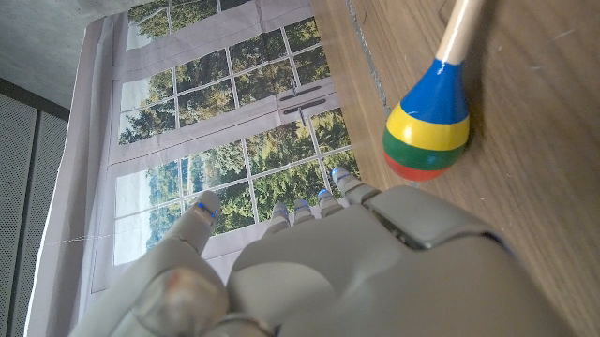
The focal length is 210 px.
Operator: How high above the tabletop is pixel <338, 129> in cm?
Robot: 2.2
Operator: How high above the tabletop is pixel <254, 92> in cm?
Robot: 23.5
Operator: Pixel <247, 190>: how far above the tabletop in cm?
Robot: 29.6
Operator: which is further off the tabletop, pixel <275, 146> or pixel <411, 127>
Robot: pixel <275, 146>
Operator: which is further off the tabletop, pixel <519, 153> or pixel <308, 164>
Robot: pixel <308, 164>
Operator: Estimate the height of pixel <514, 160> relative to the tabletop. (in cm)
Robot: 0.0
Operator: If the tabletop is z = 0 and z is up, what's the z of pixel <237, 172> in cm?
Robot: 31.5
